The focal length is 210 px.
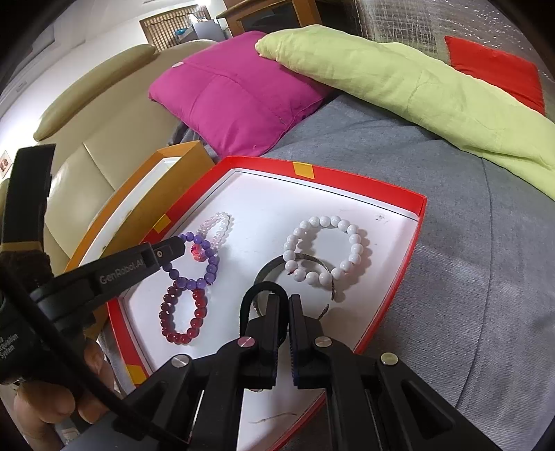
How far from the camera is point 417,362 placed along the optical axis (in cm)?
10.6

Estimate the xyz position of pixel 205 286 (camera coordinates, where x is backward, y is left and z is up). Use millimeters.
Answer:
(-190, 71, -39)

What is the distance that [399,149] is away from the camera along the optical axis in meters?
0.235

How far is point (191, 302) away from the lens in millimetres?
183

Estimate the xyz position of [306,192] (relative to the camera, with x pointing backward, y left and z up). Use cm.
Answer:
(-21.9, -2.7, 5.4)

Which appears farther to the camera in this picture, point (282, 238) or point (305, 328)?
point (282, 238)

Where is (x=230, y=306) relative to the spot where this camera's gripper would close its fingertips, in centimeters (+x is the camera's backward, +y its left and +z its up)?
(-4.0, 4.3, -1.5)

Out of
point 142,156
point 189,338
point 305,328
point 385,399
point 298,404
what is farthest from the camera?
point 142,156

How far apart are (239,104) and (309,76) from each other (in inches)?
5.20

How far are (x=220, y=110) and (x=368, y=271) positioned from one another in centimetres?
33.3

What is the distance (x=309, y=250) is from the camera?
175 mm

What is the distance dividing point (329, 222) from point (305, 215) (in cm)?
3.0

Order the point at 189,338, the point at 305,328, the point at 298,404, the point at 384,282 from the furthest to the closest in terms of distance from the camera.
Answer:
the point at 189,338 > the point at 384,282 > the point at 298,404 > the point at 305,328

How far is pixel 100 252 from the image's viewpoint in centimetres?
30.9

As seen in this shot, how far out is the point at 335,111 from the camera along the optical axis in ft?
1.041

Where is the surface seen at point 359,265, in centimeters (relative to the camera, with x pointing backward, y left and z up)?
(-15.3, -5.9, -1.6)

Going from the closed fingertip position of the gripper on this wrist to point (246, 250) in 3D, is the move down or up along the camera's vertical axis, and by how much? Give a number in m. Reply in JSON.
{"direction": "up", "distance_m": 0.031}

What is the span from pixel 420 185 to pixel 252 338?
227 millimetres

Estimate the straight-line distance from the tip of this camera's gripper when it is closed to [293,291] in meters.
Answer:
0.030

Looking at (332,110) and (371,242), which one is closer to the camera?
(371,242)

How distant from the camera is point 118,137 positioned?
36.4 cm

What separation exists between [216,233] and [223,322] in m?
0.103

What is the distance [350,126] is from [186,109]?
0.301 m

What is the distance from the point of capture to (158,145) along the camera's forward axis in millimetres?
417

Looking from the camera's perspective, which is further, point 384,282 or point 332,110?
point 332,110

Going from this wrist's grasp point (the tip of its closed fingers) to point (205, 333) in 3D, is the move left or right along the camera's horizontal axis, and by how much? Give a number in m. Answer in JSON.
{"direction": "left", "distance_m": 0.064}

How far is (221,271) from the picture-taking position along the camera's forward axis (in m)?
0.194
